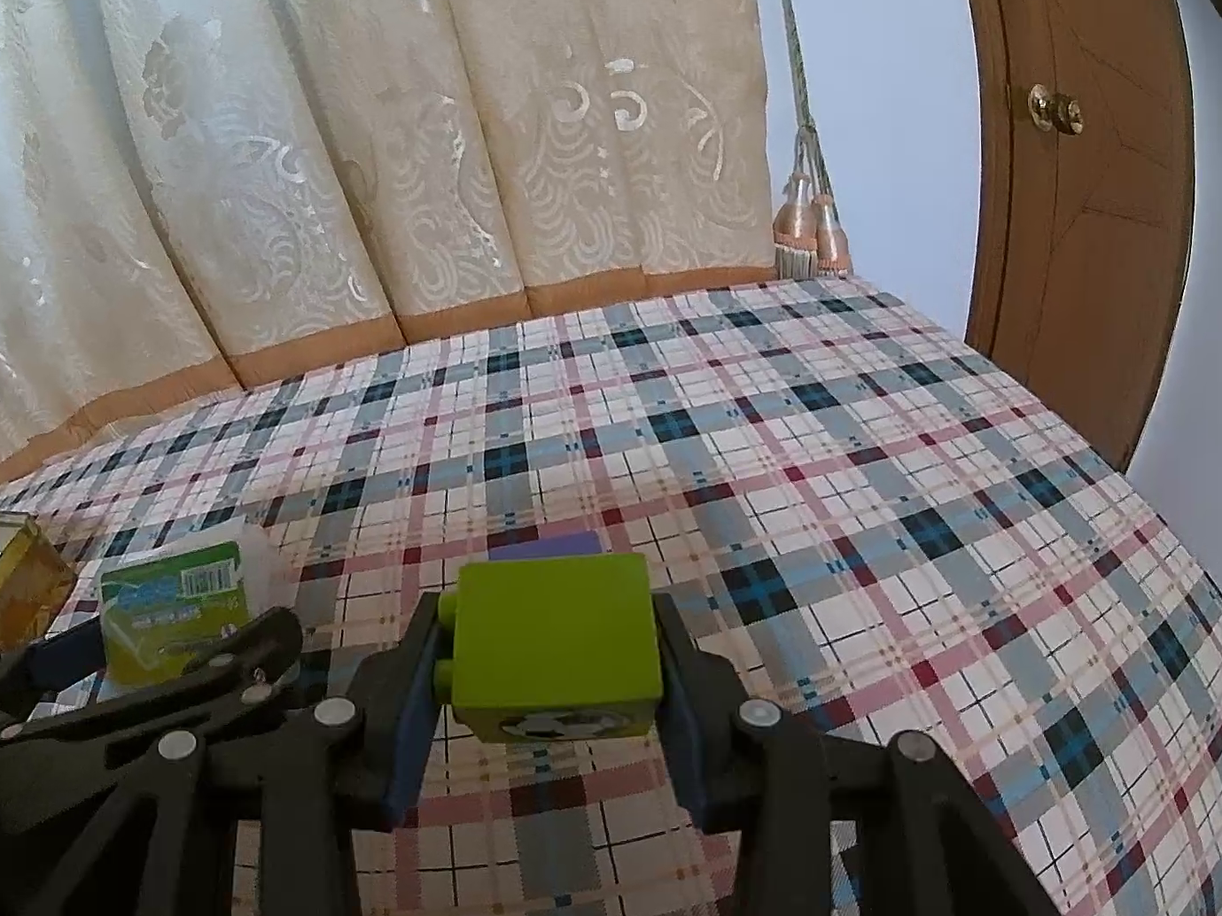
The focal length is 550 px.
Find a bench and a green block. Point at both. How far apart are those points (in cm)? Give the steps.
Bench: at (845, 495), depth ≈ 20.7 cm
Green block: at (554, 646), depth ≈ 9.6 cm
Offset in the image plane ≈ 12.9 cm
Depth offset = 20.7 - 9.6 = 11.1 cm
Straight-line distance = sqrt(offset in the image plane^2 + depth offset^2) = sqrt(12.9^2 + 11.1^2) = 17.0 cm
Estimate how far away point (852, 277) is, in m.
0.397
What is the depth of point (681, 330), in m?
0.350
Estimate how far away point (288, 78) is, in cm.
25.9
